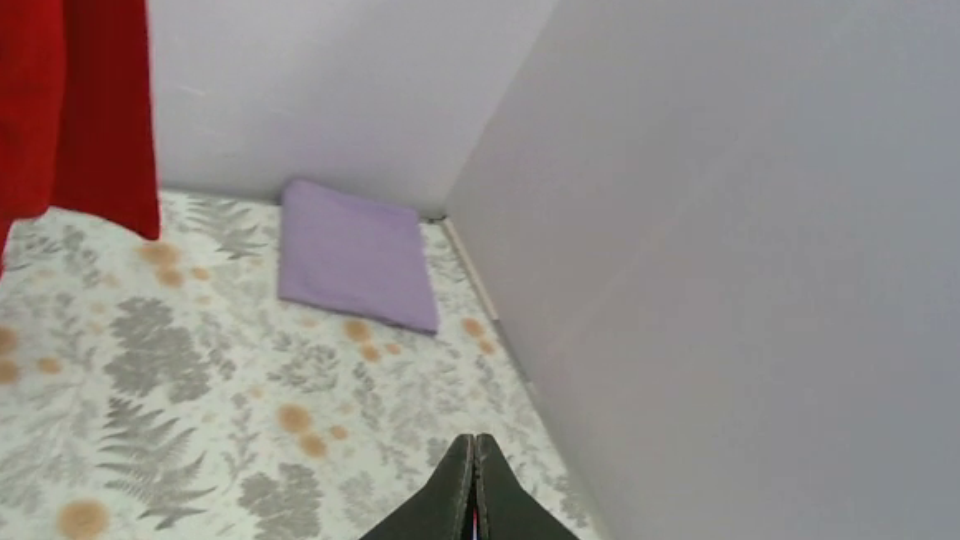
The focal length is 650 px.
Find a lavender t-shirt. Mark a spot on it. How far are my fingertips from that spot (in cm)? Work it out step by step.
Where the fingertips would meet: at (474, 449), depth ≈ 14.9 cm
Lavender t-shirt: at (356, 255), depth ≈ 96.6 cm
Ahead = object depth - fingertip depth = 96.6 - 14.9 = 81.7 cm
Right of the fingertips ≈ -18.3 cm
Down from the fingertips ≈ -18.1 cm
Distance = √(ahead² + right² + down²) = √(81.7² + (-18.3)² + (-18.1)²) = 85.7 cm
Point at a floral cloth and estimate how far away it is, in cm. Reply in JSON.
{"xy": [201, 376], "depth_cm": 72.9}
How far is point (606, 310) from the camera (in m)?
0.901
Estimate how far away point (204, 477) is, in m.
0.657
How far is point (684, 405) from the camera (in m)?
0.807
